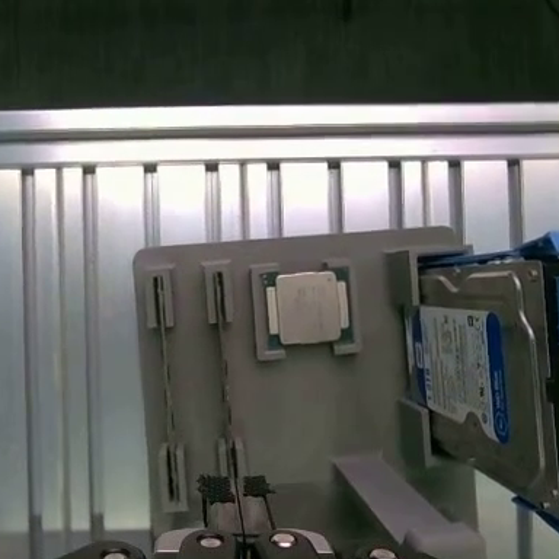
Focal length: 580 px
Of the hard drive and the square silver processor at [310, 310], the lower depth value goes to the hard drive.
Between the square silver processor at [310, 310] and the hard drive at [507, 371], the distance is 12.6 centimetres.
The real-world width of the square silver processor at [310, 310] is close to 4.2 centimetres.
